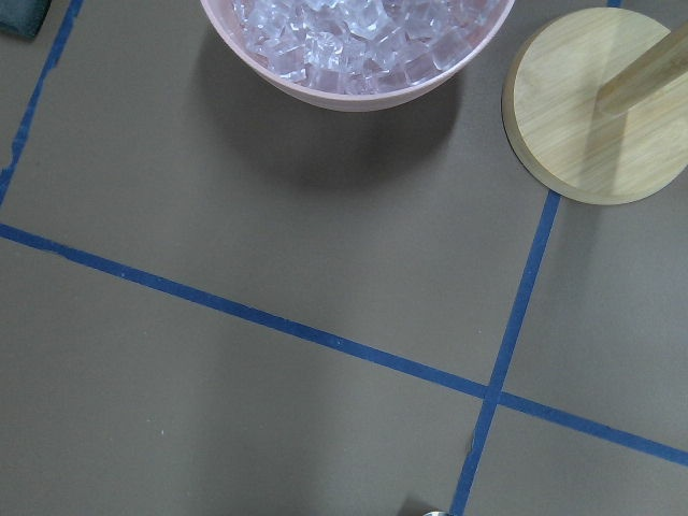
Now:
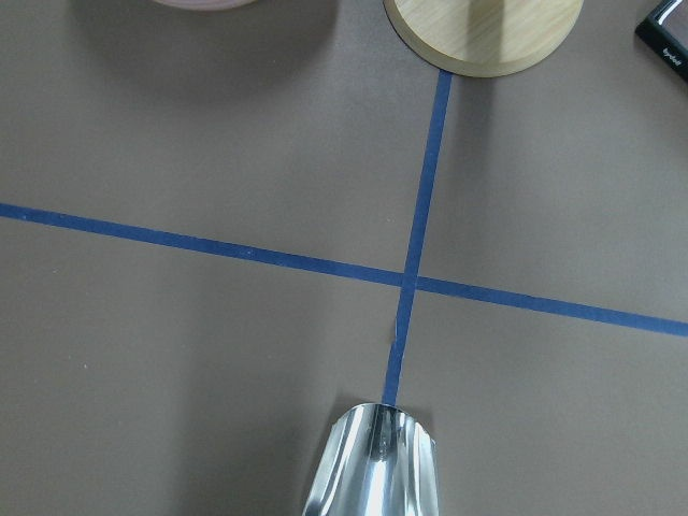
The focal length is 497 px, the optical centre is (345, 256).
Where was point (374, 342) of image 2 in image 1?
[450, 451]
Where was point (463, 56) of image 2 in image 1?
[576, 183]
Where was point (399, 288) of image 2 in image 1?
[481, 400]
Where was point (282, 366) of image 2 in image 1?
[356, 461]
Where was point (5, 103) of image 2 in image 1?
[120, 159]
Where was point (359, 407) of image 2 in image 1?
[429, 515]
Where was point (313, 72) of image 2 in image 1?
[425, 174]
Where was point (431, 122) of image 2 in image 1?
[534, 240]
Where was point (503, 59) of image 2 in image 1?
[615, 192]
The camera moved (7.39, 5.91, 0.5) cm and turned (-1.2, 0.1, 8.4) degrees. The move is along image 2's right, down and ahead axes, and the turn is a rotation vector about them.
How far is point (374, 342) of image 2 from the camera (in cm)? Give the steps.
In image 1: (450, 451)
Lens distortion: small
With the camera's turn undone = (450, 451) rotated by (1.2, -0.1, -8.4) degrees = (475, 422)
Disparity in x = 475 − 374 = 101 px
Pixels from centre = 475 − 345 = 130 px
Depth = (focal length × move right − pixels from centre × move ahead) ÷ disparity = (497 × 7.39 − 130 × 0.5) ÷ 101 = (3672.83 − 65) ÷ 101 = 3607.83 ÷ 101 = 35.7 cm
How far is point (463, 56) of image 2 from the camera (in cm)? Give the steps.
In image 1: (576, 183)
Lens distortion: small
With the camera's turn undone = (576, 183) rotated by (1.2, -0.1, -8.4) degrees = (562, 139)
Disparity in x = 562 − 463 = 99 px
Pixels from centre = 562 − 345 = 217 px
Depth = (focal length × move right − pixels from centre × move ahead) ÷ disparity = (497 × 7.39 − 217 × 0.5) ÷ 99 = (3672.83 − 108.5) ÷ 99 = 3564.33 ÷ 99 = 36.0 cm
